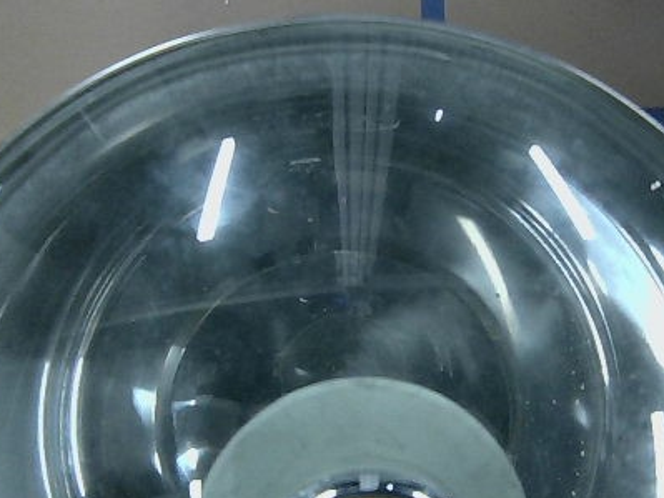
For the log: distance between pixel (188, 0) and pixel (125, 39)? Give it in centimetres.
3.0 cm

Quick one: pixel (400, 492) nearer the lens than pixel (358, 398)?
Yes

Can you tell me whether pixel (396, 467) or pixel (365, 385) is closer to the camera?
Pixel (396, 467)

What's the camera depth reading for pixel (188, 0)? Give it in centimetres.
31.9 cm

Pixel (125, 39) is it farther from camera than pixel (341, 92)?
Yes

